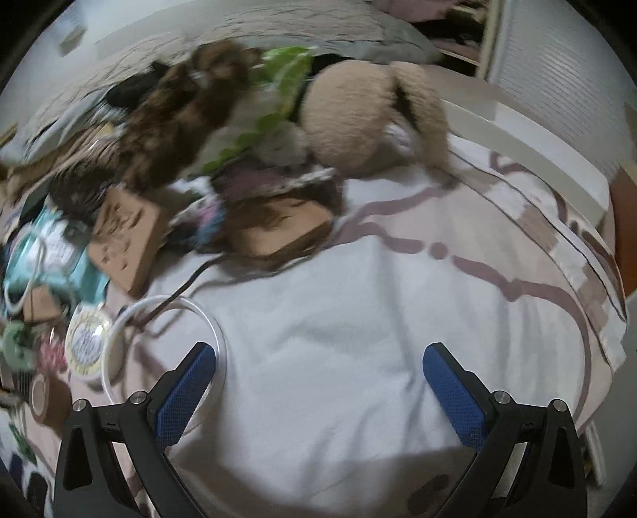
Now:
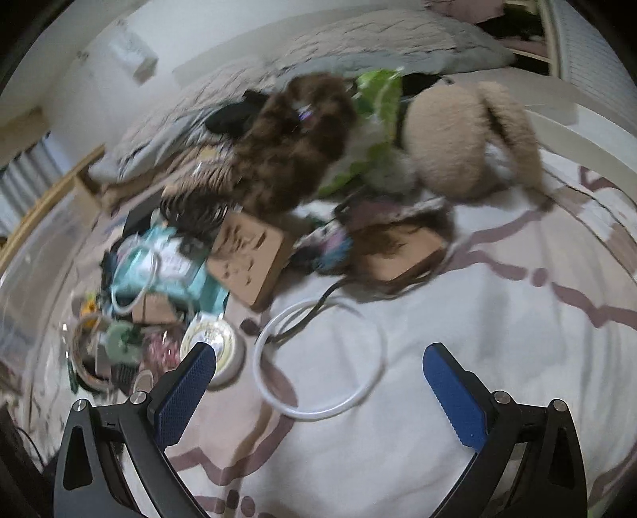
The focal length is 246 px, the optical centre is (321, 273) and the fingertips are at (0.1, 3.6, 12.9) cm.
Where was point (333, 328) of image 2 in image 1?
[209, 311]
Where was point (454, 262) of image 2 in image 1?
[342, 235]
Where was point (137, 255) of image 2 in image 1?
[26, 244]
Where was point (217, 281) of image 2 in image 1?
[98, 268]
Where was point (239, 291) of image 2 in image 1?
[117, 276]
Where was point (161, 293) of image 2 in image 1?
[44, 285]
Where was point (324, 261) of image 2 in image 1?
[199, 237]
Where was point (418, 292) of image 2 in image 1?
[301, 268]
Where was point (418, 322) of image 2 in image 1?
[301, 300]
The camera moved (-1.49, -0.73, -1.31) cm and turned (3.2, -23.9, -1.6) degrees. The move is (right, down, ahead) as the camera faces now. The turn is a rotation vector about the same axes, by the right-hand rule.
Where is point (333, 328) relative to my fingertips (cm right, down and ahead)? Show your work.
Same point in image 1: (209, 311)
Lens distortion: too large to triangulate
Depth ≈ 15.9 cm
Right of the camera = (x - centre x) · depth / focal length = (333 - 321) · 15.9 / 246 = 0.8 cm
Down from the camera = (y - centre y) · depth / focal length = (328 - 273) · 15.9 / 246 = 3.6 cm
From the fingertips = (right, down, depth) - fingertips = (0.8, 3.6, 15.9) - (0.1, 3.6, 12.9) = (0.7, 0.0, 3.0) cm
Would closing now pinch that exact spot? no
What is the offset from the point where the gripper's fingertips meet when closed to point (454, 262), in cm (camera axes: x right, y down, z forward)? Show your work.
Same point in image 1: (342, 235)
Lens distortion: large, but it mostly cancels out here
Without the rotation = (342, 235) rotated by (-3.2, 23.9, 1.6) degrees = (457, 247)
Parallax in y = 247 - 262 = -15 px
Pixels from centre = 247 - 273 = -26 px
Depth = (focal length · move down - pixels from centre · move ahead) / parallax = (246 · (-0.73) - (-26) · (-1.31)) / (-15) = (-179.58 - 34.06) / (-15) = -213.64 / (-15) = 14.2 cm
Right of the camera ≈ 8.5 cm
Down from the camera ≈ -0.7 cm
From the fingertips = (right, down, depth) - fingertips = (8.5, -0.7, 14.2) - (0.1, 3.6, 12.9) = (8.4, -4.3, 1.3) cm
Would closing now pinch that exact spot? no
